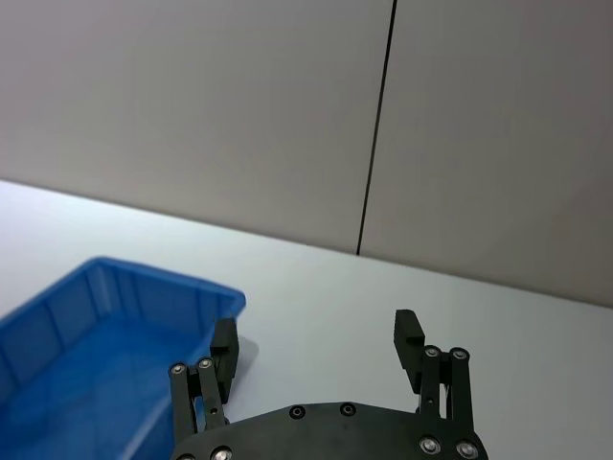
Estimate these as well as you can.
<question>So is the point at (378, 106) further from the camera than 330 mm, would you say? Answer yes or no.</question>
<answer>Yes.</answer>
<question>So is the point at (421, 265) further from the camera than 220 mm, would you say? Answer yes or no.</question>
<answer>Yes.</answer>
<question>So is the point at (62, 42) further from the camera than 320 mm, would you say? Answer yes or no.</question>
<answer>Yes.</answer>
